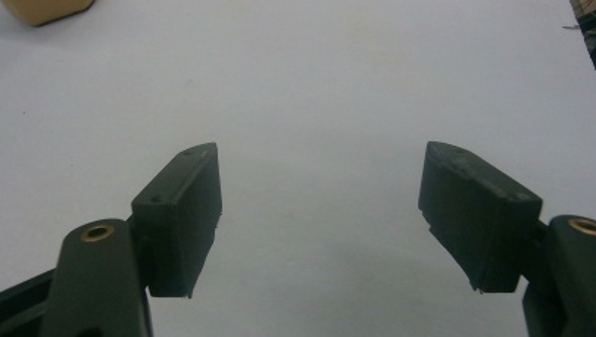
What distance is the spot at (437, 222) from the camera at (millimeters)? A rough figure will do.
93 millimetres.
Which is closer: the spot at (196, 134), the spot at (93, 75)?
The spot at (196, 134).
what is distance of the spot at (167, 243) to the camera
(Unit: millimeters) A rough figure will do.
71 millimetres.
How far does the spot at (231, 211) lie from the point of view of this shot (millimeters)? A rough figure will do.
148 millimetres.
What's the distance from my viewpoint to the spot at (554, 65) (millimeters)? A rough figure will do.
190 millimetres.
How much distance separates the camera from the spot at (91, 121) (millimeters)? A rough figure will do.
187 millimetres.
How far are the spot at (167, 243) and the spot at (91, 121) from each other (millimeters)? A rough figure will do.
155 millimetres.
